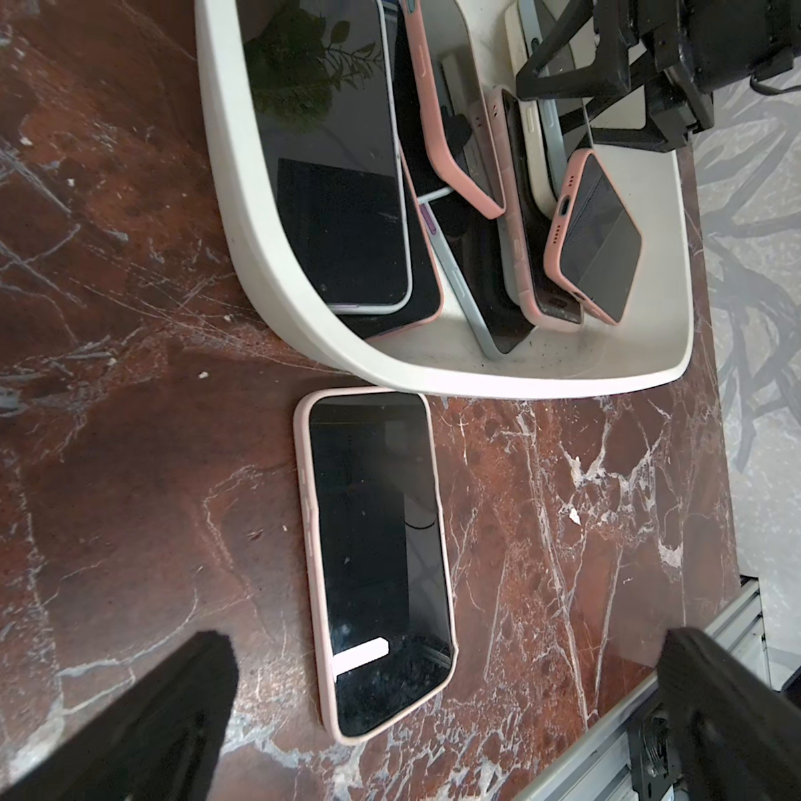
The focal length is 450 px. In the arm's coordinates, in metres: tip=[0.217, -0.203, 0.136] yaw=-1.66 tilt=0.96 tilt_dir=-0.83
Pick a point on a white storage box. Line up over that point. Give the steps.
White storage box: pixel (655, 324)
Where the gripper would land: (236, 573)
Gap right in the image ≈ 0.298 m
Gap up in the image ≈ 0.153 m
Image right, in the arm's axes = (cos(yaw), sin(yaw)) = (cos(-1.66), sin(-1.66)) = (-0.089, -0.996)
Image up, in the arm's axes = (-sin(yaw), cos(yaw)) = (0.996, -0.089)
Move = gap right × image right + gap up × image up = 0.298 × (-0.089, -0.996) + 0.153 × (0.996, -0.089) = (0.126, -0.310) m
New position = tip + move = (0.217, -0.203) + (0.126, -0.310) = (0.343, -0.513) m
Length of the move = √(0.126² + (-0.310)²) = 0.335 m
Lined up already (within 0.02 m)? 0.335 ≥ 0.02, so no
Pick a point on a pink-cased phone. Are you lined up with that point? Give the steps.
Pink-cased phone: pixel (312, 398)
Where the gripper would land: (236, 573)
Gap right in the image ≈ 0.024 m
Gap up in the image ≈ 0.068 m
Image right, in the arm's axes = (cos(yaw), sin(yaw)) = (cos(-1.66), sin(-1.66)) = (-0.089, -0.996)
Image up, in the arm's axes = (-sin(yaw), cos(yaw)) = (0.996, -0.089)
Move = gap right × image right + gap up × image up = 0.024 × (-0.089, -0.996) + 0.068 × (0.996, -0.089) = (0.066, -0.030) m
New position = tip + move = (0.217, -0.203) + (0.066, -0.030) = (0.283, -0.233) m
Length of the move = √(0.066² + (-0.030)²) = 0.072 m
Lined up (within 0.02 m)? 0.072 ≥ 0.02, so no
